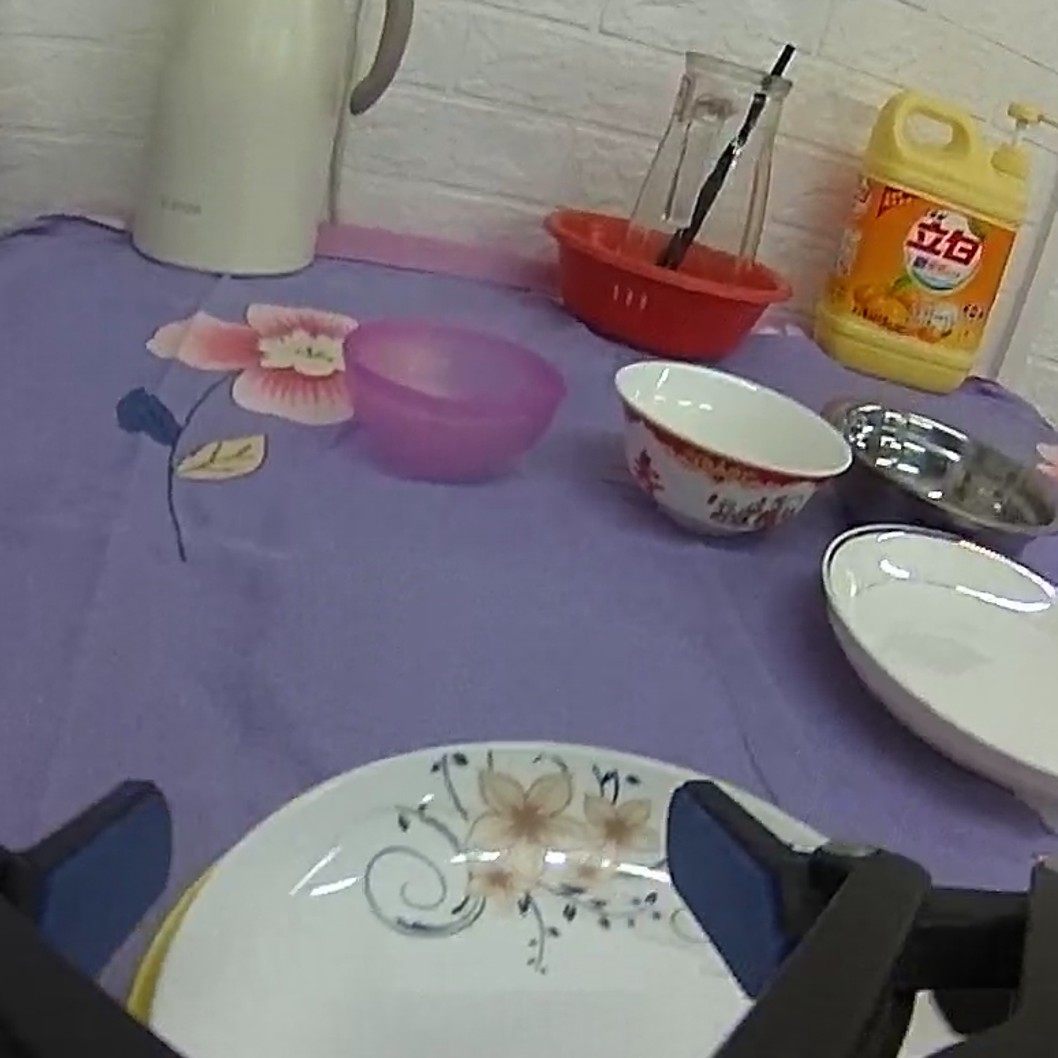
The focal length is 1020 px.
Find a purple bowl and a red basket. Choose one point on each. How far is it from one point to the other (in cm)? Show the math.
Purple bowl: pixel (447, 404), depth ~ 41.1 cm
Red basket: pixel (698, 311), depth ~ 65.2 cm
Difference across the image ~ 19.1 cm
Depth difference = 65.2 - 41.1 = 24.1 cm
Straight-line distance = sqrt(difference across the image**2 + depth difference**2) = sqrt(19.1**2 + 24.1**2) = 30.8 cm
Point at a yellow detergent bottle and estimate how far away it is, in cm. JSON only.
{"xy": [924, 250], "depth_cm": 72.4}
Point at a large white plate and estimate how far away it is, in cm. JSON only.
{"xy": [986, 657], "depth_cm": 39.7}
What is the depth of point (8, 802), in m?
0.234
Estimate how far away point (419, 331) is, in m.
0.481
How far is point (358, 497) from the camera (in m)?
0.411
